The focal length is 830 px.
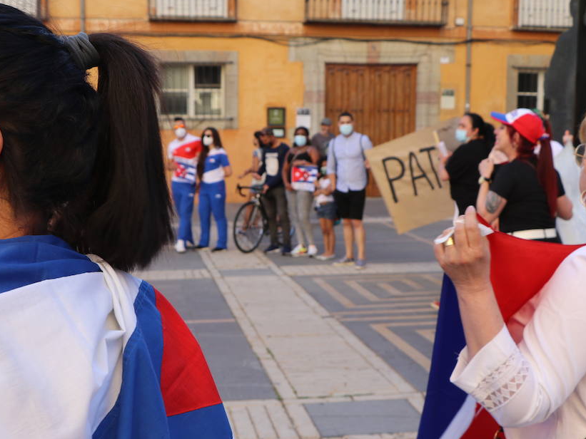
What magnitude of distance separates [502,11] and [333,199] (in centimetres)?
1174

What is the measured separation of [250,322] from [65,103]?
594 cm

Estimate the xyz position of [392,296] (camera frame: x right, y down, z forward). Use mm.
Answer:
(989, 775, 8305)

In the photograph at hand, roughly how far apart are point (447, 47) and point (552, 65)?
13807mm

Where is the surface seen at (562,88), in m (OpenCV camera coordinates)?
(2.09, -1.02, 6.62)

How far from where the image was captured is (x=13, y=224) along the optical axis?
1.24 meters

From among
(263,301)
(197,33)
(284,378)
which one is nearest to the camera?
(284,378)

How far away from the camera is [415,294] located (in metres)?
8.40

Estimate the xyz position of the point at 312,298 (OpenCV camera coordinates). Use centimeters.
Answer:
(20, 78, 818)

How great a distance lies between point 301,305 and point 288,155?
363 centimetres

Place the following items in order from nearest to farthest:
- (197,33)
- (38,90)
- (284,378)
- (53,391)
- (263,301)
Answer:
(53,391)
(38,90)
(284,378)
(263,301)
(197,33)

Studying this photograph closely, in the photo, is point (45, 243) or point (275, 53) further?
point (275, 53)

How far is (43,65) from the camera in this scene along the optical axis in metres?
1.20

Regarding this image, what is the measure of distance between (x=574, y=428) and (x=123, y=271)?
3.53 ft

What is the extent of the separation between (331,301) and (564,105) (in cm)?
279

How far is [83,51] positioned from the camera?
128cm

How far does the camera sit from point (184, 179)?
11.4m

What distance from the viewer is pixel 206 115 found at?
19399mm

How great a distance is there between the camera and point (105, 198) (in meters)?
1.30

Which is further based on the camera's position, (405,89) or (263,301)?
(405,89)

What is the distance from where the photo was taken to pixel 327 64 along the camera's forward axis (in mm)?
19706

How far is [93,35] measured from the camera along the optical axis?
4.34 ft
